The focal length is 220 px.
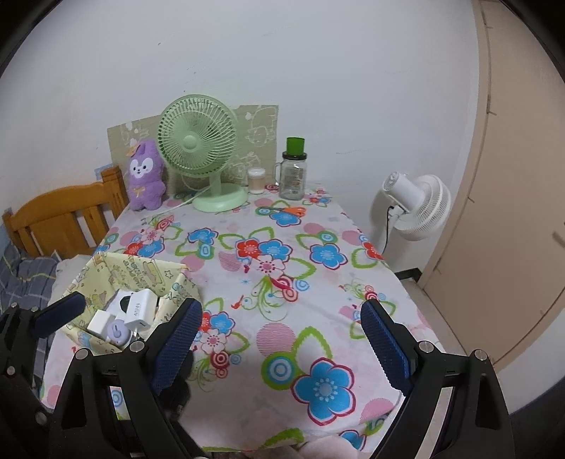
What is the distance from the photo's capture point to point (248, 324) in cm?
31.2

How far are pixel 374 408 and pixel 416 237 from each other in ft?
2.222

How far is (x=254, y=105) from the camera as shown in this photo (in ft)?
1.914

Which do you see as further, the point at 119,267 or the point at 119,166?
the point at 119,166

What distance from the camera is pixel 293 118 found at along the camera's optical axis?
63.3 cm

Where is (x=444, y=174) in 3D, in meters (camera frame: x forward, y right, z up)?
(0.878, 0.876, 0.359)

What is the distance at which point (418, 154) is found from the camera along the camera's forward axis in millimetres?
785

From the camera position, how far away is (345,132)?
2.270ft

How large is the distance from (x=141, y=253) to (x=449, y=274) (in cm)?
150.4

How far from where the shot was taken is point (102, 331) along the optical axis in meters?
0.232

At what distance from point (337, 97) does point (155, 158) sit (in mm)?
625

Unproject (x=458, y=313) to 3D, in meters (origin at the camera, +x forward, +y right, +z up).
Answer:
(0.963, 1.103, -0.440)

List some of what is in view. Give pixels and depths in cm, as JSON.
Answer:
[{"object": "lilac gadget", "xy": [116, 332], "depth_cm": 22.8}]

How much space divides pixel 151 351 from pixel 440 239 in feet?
4.761

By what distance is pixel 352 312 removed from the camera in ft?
1.087

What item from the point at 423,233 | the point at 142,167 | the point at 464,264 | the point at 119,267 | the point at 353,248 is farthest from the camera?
the point at 464,264

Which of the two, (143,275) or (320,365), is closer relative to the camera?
(320,365)

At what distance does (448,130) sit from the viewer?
72.3 centimetres
